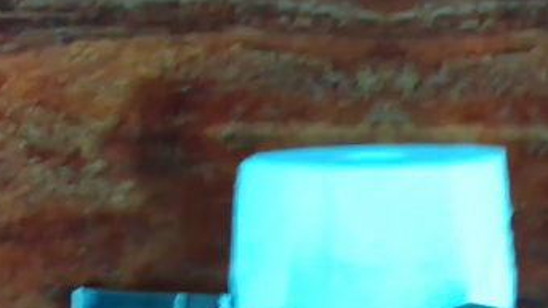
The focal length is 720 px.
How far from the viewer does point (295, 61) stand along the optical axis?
1.245ft

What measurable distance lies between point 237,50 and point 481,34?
128 millimetres

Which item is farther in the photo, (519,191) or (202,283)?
(202,283)

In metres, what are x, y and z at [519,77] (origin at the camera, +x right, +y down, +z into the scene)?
(0.128, -0.040, 0.364)

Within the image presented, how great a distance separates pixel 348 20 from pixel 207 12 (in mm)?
74

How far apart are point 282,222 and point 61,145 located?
6.42 inches

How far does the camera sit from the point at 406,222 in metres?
0.265

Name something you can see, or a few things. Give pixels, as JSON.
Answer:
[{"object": "roll", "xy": [370, 231]}]

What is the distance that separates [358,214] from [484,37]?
151 millimetres

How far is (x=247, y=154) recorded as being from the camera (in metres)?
0.387

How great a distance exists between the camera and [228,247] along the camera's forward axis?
1.287ft

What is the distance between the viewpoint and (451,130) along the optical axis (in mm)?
371

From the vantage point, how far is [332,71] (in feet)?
1.238

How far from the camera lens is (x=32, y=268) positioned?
16.00 inches

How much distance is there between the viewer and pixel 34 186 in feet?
1.321

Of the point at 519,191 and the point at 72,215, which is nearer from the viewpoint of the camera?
the point at 519,191

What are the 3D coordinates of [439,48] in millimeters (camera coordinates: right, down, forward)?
(86, -55, 369)
